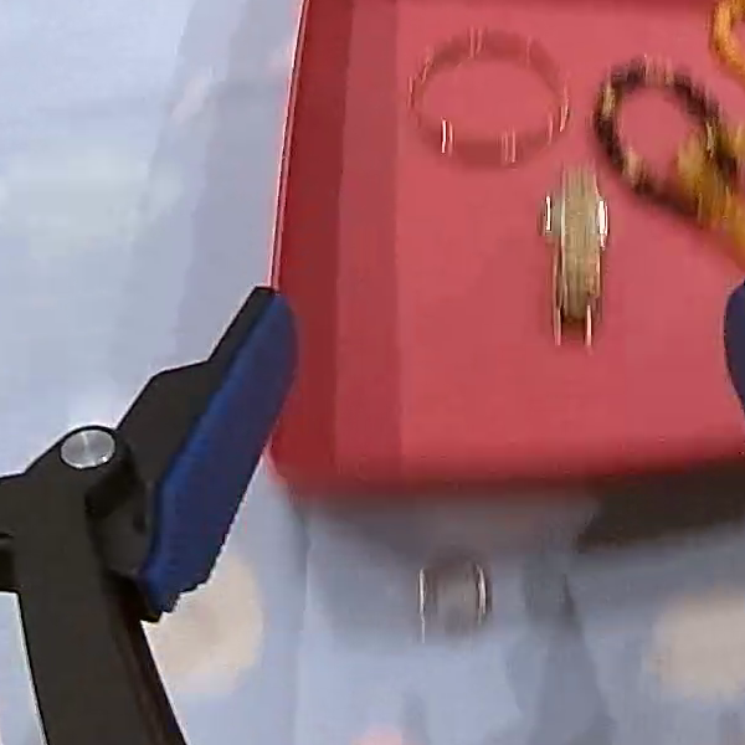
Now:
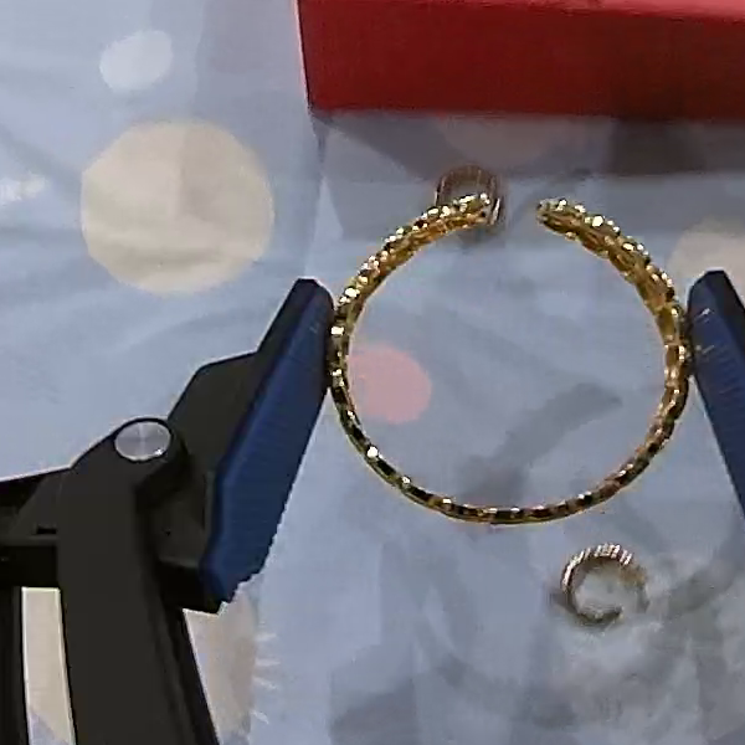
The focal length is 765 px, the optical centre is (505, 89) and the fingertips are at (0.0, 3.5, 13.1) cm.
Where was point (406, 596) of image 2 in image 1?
out of view
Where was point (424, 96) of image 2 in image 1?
[406, 477]
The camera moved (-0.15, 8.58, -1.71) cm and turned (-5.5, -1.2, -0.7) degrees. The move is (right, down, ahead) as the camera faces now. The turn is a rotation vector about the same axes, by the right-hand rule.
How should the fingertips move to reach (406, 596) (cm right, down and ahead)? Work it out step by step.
In image 1: out of view, so can't triangulate
Estimated depth ≈ 13.5 cm
Right of the camera ≈ -2.1 cm
Down from the camera ≈ 10.7 cm
From the fingertips = (right, down, depth) - fingertips = (-2.1, 10.7, 13.5) - (0.0, 3.5, 13.1) = (-2.1, 7.2, 0.4) cm
Between the fingers? no
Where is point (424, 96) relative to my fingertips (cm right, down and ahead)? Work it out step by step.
In image 1: (406, 477)
Lens distortion: too large to triangulate
Estimated depth ≈ 20.2 cm
Right of the camera = (x - centre x) * depth / focal length = (424 - 505) * 20.2 / 765 = -2.1 cm
Down from the camera = (y - centre y) * depth / focal length = (96 - 89) * 20.2 / 765 = 0.2 cm
From the fingertips = (right, down, depth) - fingertips = (-2.1, 0.2, 20.2) - (0.0, 3.5, 13.1) = (-2.1, -3.3, 7.1) cm
Between the fingers? no
